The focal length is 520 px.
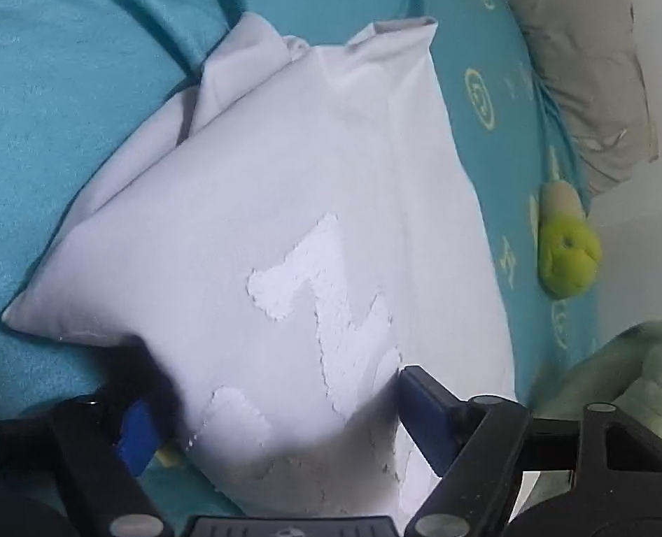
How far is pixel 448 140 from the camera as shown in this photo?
257mm

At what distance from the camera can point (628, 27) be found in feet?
3.068

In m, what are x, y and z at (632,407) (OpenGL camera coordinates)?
(0.305, -0.140, -0.448)

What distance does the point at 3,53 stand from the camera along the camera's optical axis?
0.463ft

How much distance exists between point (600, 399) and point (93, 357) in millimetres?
531

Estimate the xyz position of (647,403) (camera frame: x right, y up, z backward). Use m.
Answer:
(0.315, -0.135, -0.435)

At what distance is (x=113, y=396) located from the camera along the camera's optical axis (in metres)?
0.106

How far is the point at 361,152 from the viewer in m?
0.174

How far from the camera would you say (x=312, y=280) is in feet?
0.457

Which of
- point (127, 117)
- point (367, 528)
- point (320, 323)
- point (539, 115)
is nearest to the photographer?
point (367, 528)

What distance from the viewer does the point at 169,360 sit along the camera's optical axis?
111mm

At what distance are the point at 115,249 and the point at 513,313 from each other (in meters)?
0.458

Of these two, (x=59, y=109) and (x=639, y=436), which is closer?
(x=639, y=436)

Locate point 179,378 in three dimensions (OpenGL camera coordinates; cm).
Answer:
(-3.4, -2.5, -11.2)

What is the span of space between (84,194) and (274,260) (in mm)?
63

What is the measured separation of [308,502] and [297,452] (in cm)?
1.7

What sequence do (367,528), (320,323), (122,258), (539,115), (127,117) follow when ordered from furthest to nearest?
1. (539,115)
2. (127,117)
3. (320,323)
4. (122,258)
5. (367,528)

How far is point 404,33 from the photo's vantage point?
0.699 feet

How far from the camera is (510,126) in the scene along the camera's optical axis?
0.668 metres

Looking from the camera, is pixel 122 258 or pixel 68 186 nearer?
pixel 122 258

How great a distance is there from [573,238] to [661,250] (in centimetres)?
80.7

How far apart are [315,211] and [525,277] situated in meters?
0.499

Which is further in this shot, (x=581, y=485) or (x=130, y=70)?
(x=130, y=70)
